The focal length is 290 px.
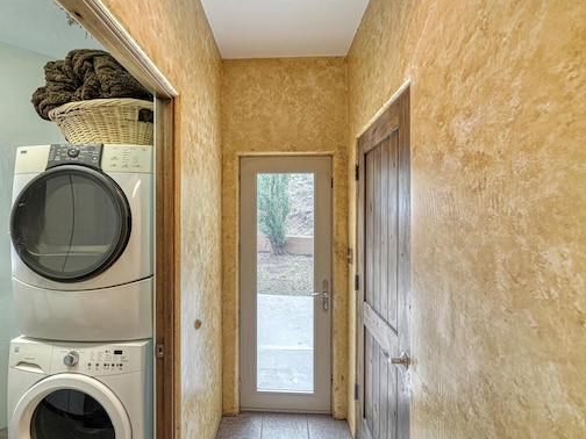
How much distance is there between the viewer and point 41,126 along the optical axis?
1888 mm

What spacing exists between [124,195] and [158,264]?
0.37m

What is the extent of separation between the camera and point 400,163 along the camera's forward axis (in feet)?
4.58

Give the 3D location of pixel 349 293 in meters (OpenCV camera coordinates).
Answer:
(0.43, 0.58, 2.36)

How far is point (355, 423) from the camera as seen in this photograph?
7.04 feet

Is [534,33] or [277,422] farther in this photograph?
[277,422]

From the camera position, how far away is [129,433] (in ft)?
4.27

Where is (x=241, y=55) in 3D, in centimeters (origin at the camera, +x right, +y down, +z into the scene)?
(-42, -131, 234)

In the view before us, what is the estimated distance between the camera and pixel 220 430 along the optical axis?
2169 millimetres

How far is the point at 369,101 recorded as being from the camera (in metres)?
1.83

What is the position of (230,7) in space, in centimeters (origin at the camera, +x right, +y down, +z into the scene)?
(-39, -131, 180)

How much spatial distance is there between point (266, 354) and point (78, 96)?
86.7 inches

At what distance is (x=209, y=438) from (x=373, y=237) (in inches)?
67.9

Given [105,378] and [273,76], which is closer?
[105,378]

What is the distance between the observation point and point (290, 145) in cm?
240

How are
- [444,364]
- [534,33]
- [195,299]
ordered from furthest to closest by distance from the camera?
[195,299] > [444,364] > [534,33]

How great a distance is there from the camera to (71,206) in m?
1.35

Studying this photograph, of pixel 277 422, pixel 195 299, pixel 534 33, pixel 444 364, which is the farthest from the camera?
pixel 277 422

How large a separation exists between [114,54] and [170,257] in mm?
829

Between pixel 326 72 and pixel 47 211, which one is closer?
pixel 47 211

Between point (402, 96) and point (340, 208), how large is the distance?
1159mm

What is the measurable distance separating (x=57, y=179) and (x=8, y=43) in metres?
1.26

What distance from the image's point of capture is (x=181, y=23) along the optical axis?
4.58 ft
